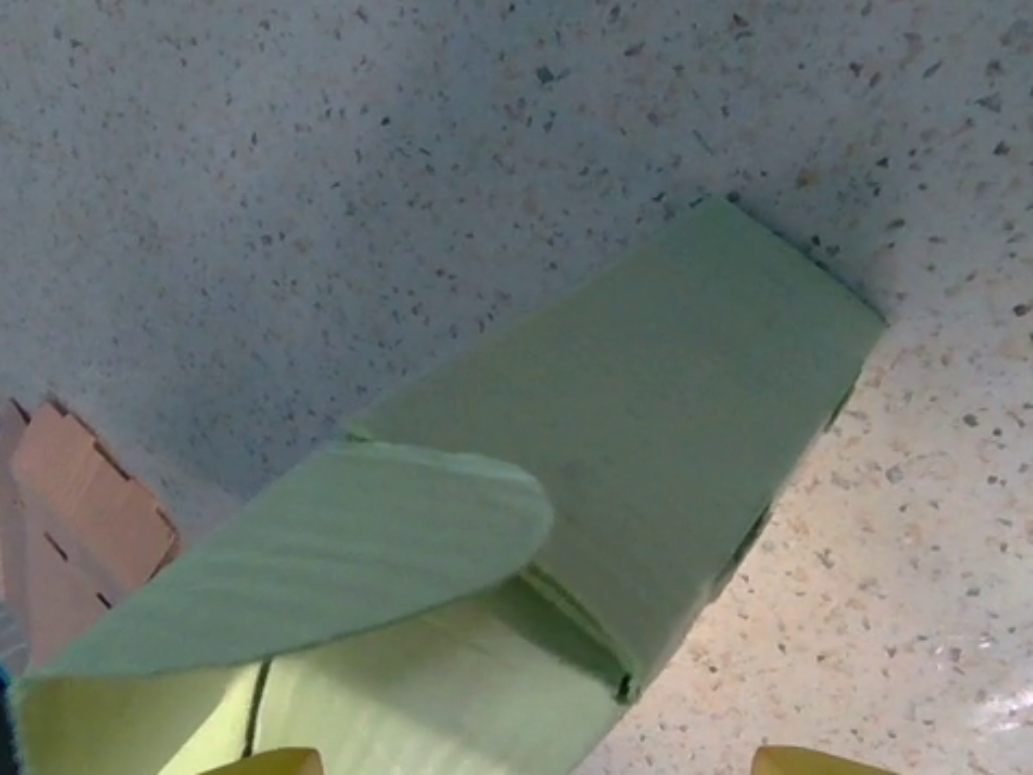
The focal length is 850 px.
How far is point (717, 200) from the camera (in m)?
0.16
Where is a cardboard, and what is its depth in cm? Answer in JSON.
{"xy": [300, 604], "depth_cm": 9.3}
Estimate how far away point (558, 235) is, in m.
0.19
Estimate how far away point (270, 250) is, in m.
0.25
